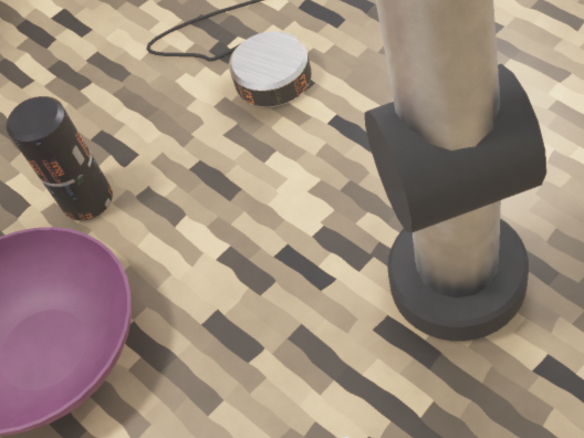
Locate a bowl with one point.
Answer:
(19, 332)

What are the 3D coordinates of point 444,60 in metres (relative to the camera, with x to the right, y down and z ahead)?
(0.092, -0.096, 0.518)

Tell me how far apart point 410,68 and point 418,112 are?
0.036 m

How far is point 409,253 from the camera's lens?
2.489 ft

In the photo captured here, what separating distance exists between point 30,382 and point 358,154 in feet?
1.231

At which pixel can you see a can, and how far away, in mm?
(270, 69), 914 mm

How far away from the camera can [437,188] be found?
1.887 feet

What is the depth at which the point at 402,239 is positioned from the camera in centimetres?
76.8

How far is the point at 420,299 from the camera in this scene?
73.2cm

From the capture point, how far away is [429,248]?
67.8 cm

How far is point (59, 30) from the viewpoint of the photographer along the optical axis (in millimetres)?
1058

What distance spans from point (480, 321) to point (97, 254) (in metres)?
0.352

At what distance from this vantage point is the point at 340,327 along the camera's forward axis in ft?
2.526

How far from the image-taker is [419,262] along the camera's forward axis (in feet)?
2.362

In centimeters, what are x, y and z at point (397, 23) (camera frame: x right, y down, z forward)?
(6.3, -11.6, 51.2)
